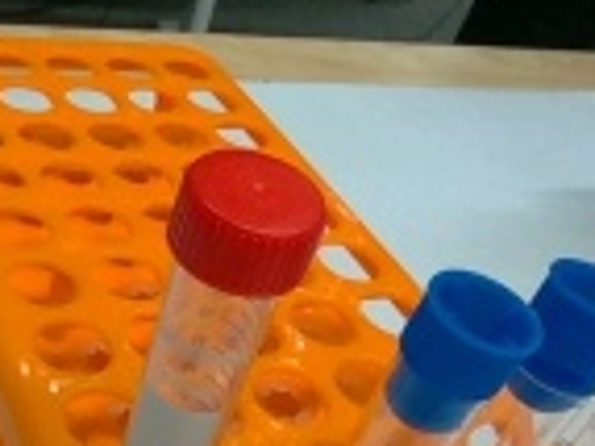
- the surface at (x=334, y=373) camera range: 21.9 cm
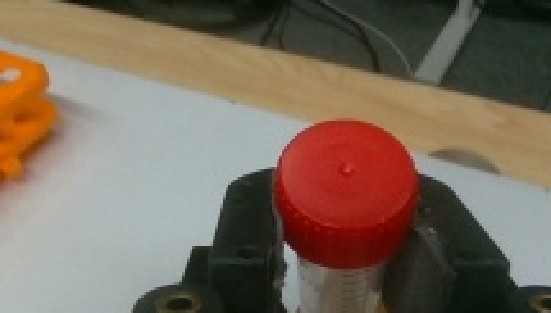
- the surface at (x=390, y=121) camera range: 38.5 cm
